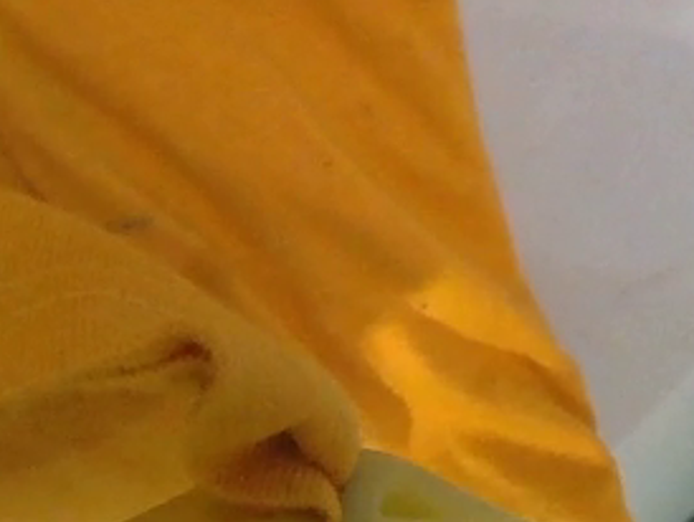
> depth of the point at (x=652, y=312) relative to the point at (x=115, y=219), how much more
about 9.2cm
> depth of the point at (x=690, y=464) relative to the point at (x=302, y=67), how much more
about 11.0cm
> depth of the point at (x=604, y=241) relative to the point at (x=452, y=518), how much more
about 15.9cm
